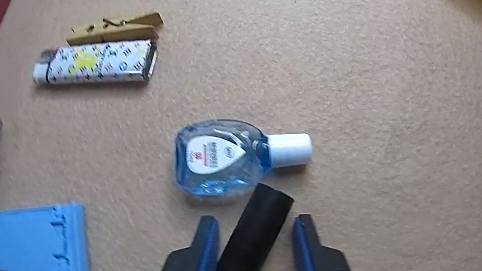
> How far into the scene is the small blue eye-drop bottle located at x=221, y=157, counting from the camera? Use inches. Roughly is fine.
The small blue eye-drop bottle located at x=221, y=157 sits about 5 inches away.
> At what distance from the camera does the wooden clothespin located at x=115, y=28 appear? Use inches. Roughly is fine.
About 6 inches from the camera.
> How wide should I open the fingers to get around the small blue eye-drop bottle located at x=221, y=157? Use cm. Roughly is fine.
About 3 centimeters, judging by the image.
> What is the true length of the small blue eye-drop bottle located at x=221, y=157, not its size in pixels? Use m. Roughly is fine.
0.06 meters.
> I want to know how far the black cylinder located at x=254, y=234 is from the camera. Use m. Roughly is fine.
The camera is 0.12 meters from the black cylinder located at x=254, y=234.
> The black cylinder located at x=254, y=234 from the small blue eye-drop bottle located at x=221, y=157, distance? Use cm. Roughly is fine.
About 3 centimeters.
